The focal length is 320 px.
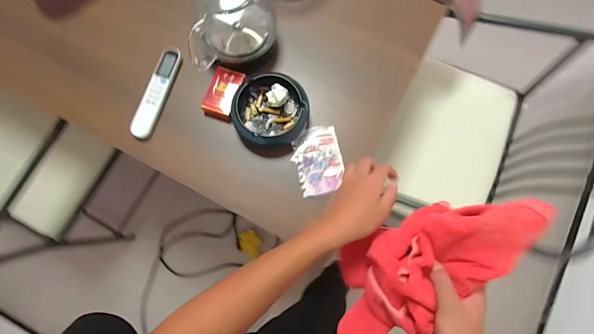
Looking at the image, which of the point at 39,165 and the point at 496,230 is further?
the point at 39,165

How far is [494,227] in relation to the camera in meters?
0.35

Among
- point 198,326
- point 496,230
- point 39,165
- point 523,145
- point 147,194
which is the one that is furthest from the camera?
point 147,194

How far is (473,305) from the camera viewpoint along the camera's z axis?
0.37m

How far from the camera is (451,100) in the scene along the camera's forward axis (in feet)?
3.05

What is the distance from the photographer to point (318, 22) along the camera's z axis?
70.1cm

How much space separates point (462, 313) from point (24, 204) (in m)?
0.85

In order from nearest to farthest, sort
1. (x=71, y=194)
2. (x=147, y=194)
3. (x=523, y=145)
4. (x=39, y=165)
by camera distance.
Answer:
(x=39, y=165) → (x=71, y=194) → (x=523, y=145) → (x=147, y=194)

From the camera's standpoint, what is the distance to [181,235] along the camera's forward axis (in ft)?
4.17

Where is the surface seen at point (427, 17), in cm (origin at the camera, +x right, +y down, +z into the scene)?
(28.4, -32.6, 70.8)

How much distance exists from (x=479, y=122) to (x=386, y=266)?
686 millimetres

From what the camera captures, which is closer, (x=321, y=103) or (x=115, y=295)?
(x=321, y=103)

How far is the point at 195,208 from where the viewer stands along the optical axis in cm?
137.3

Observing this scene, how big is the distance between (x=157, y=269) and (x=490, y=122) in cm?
124.2

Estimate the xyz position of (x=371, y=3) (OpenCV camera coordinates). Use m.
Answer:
(0.163, -0.359, 0.714)

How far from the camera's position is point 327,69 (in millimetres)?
733

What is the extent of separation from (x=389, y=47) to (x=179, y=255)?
3.485ft

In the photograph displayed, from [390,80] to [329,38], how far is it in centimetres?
17.2

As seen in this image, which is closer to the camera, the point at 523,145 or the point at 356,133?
the point at 356,133

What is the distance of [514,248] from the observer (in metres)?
0.36

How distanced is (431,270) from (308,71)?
49.2cm

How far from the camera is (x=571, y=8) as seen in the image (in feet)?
6.16

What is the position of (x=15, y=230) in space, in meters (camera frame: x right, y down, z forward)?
(-0.645, 0.146, 0.737)
